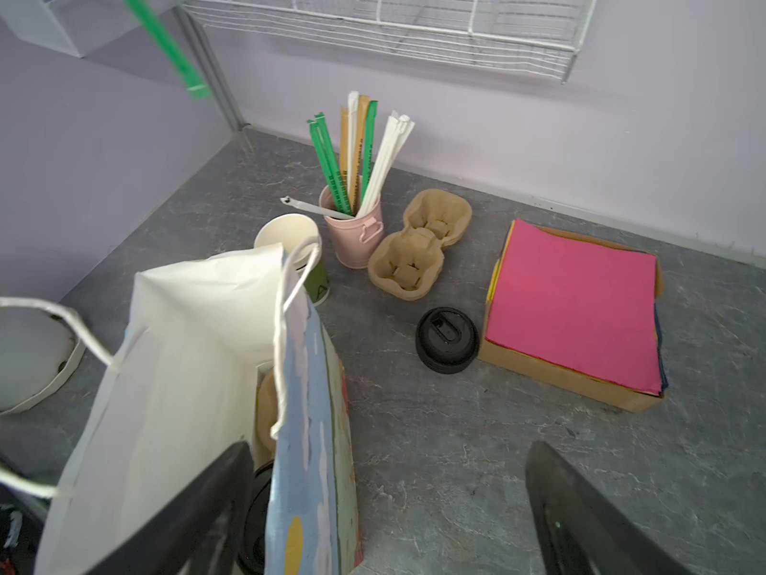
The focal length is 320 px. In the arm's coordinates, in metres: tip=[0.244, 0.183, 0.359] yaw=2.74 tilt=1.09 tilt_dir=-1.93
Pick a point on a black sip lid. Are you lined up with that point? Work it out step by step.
Black sip lid: pixel (445, 334)
Where the gripper would land if it went straight down: (409, 509)
Error right in the picture ~ 0.060 m
Error up in the picture ~ 0.189 m
Picture right, in the arm's axes = (cos(yaw), sin(yaw)) = (cos(2.74), sin(2.74)) = (-0.920, 0.391)
Picture up, in the arm's axes = (-sin(yaw), cos(yaw)) = (-0.391, -0.920)
Move = error right * picture right + error up * picture up = 0.060 * (-0.920, 0.391) + 0.189 * (-0.391, -0.920) = (-0.129, -0.150) m
Target = tip + move = (0.244, 0.183) + (-0.129, -0.150) = (0.115, 0.033) m
Distance to move = sqrt((-0.129)**2 + (-0.150)**2) = 0.198 m
Lined up (within 0.02 m)? 0.198 >= 0.02, so no
